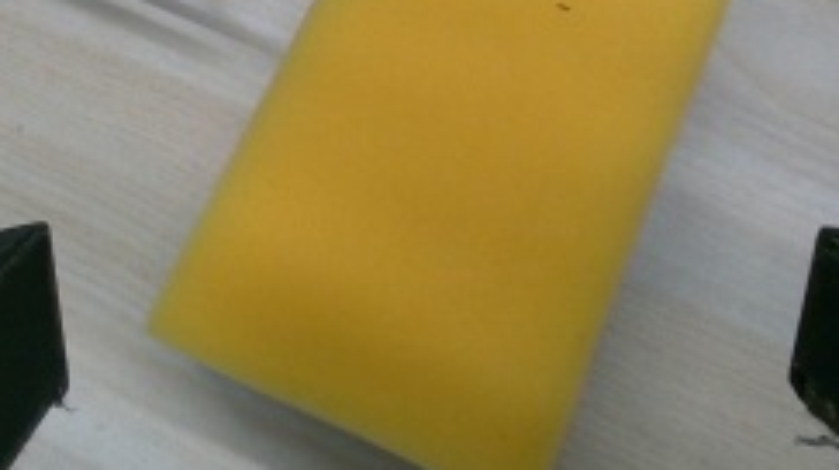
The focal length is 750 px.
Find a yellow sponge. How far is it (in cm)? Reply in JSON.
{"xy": [457, 153], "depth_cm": 13.7}
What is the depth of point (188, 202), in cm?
16.6
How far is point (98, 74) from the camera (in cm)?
17.6
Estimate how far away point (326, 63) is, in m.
0.144
